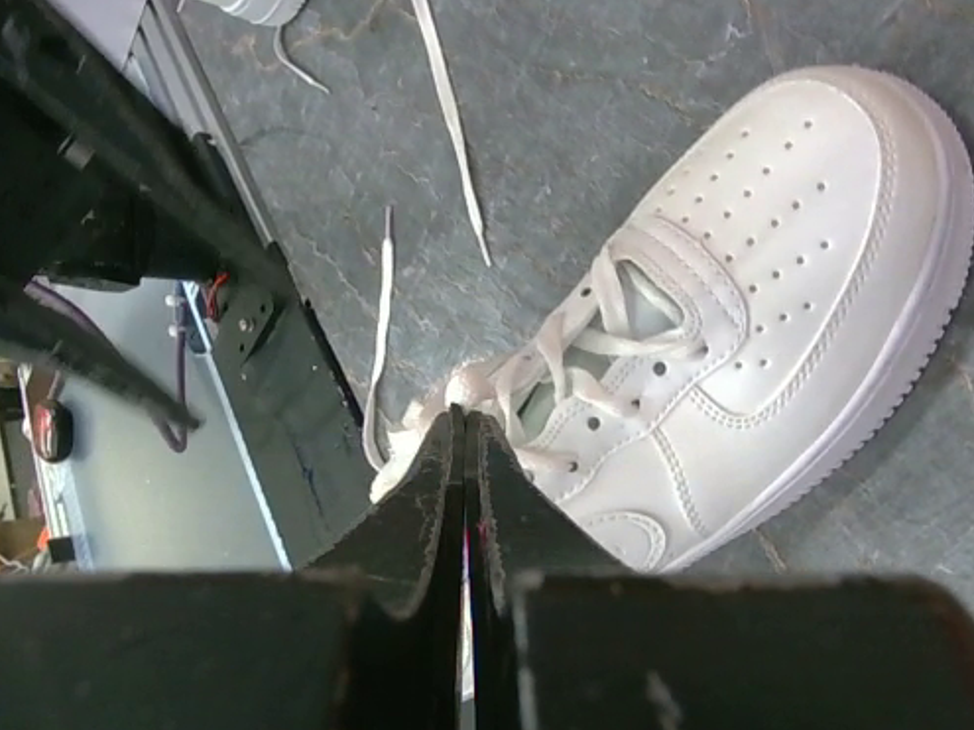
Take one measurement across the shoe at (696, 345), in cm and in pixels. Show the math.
True size ~ 10.2 cm
Opposite edges: (605, 248), (821, 479)
Apparent size = sqrt((821 - 605)**2 + (479 - 248)**2) = 316 px
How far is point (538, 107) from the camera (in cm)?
35.8
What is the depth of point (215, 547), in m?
0.581
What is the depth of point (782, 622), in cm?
3.3
